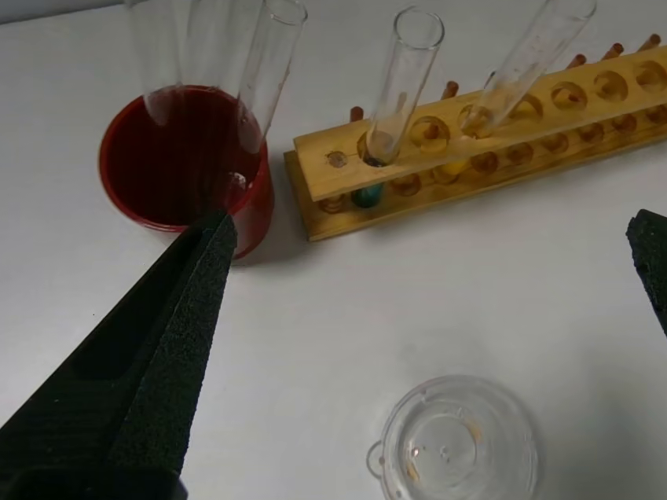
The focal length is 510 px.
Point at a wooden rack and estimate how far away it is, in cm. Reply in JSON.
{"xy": [584, 104], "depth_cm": 29.9}
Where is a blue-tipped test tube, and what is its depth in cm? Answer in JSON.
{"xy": [396, 97], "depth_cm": 21.6}
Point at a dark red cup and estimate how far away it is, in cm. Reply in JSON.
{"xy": [184, 160], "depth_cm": 29.8}
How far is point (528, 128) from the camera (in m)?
0.29
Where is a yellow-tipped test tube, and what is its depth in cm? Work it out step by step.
Location: (522, 66)
Edge pixels: (511, 50), (544, 73)
Apparent size = sqrt((544 - 511)**2 + (73 - 50)**2) = 40 px
Real size ~ 1.8 cm
Distance from the camera = focal length * real size / apparent size = 510 * 1.8 / 40 = 22.9 cm
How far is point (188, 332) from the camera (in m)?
0.09
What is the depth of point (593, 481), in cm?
32.0
